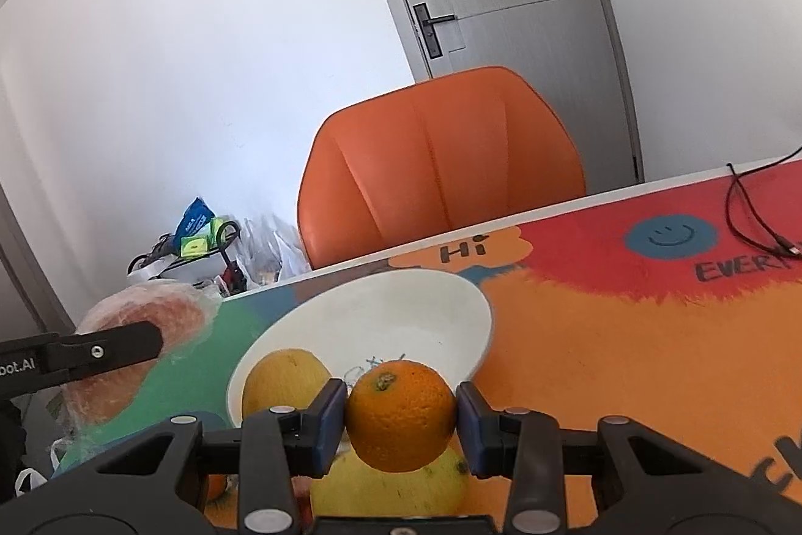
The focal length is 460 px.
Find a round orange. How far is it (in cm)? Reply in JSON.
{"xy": [402, 406], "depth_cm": 11.4}
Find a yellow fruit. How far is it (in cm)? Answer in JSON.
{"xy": [293, 378], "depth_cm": 27.3}
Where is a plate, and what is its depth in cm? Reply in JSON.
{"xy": [432, 317], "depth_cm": 35.7}
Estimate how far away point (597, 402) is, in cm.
25.3
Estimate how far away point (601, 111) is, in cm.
172.4
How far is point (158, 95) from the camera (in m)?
1.778
